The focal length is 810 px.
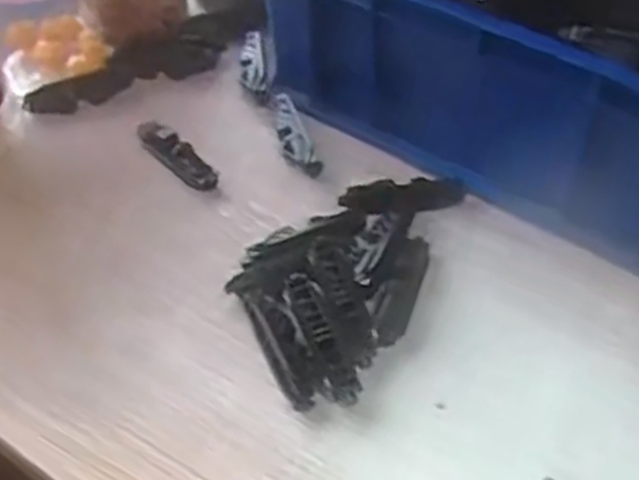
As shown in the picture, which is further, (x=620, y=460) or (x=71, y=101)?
(x=71, y=101)

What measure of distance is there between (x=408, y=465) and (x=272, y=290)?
123 mm

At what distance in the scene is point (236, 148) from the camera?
560mm

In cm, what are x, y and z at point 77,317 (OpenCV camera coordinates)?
(-14.1, 4.6, 47.7)

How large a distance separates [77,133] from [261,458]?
29.6 cm

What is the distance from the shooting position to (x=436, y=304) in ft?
1.537

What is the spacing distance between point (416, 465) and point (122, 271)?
0.704 ft

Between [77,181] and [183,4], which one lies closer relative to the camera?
[77,181]

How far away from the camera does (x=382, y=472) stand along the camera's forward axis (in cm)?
40.2

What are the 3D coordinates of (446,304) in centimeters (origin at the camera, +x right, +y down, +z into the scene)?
(7.3, 3.7, 46.9)

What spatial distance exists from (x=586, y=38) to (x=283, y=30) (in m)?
0.216

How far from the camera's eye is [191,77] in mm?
623

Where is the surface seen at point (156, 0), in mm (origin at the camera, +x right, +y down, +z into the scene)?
(-134, -196, 667)

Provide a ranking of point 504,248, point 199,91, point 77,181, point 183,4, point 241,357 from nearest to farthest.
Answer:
1. point 241,357
2. point 504,248
3. point 77,181
4. point 199,91
5. point 183,4

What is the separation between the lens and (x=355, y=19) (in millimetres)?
494

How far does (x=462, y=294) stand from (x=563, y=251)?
75 mm

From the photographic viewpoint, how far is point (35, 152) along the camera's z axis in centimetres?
56.7

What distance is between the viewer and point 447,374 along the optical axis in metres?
0.438

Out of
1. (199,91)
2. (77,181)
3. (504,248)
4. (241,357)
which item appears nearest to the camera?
(241,357)

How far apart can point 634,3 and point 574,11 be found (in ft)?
0.095

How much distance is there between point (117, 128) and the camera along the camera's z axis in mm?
590

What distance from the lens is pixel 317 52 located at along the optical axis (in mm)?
543
